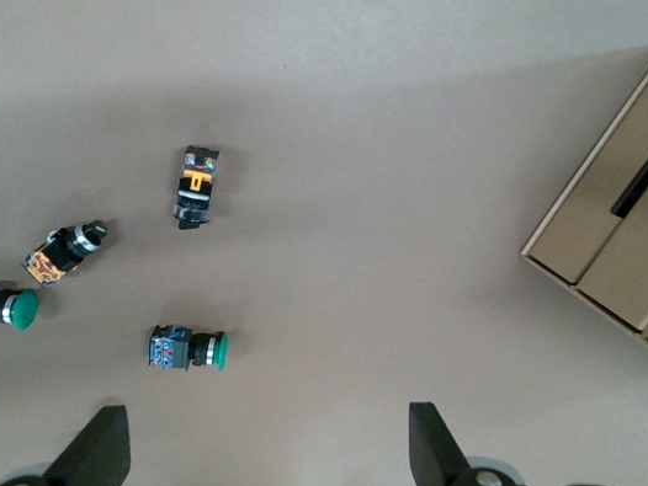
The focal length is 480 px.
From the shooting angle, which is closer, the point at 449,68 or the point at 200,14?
the point at 200,14

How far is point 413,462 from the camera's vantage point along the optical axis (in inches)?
5.75

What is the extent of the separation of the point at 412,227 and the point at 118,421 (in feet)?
1.303

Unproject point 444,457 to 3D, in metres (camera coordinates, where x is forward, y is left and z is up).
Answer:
(0.118, -0.029, -0.052)

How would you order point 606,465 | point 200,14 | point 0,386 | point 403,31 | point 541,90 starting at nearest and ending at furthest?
1. point 200,14
2. point 403,31
3. point 541,90
4. point 0,386
5. point 606,465

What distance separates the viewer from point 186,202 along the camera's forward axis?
16.95 inches

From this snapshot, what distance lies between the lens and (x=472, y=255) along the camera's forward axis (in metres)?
0.518

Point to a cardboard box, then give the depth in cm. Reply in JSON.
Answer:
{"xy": [631, 250], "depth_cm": 40.2}

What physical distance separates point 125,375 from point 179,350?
0.089m

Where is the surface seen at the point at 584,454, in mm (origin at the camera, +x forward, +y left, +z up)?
(642, -343, -279)

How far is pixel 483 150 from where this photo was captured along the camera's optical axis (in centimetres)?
47.9

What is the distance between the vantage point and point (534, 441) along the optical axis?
2.045 ft

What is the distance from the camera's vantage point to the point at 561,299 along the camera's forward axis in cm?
55.3

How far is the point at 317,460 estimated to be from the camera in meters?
0.593

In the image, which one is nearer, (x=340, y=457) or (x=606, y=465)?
(x=340, y=457)

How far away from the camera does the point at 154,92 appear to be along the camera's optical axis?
42.1cm

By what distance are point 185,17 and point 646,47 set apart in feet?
1.414
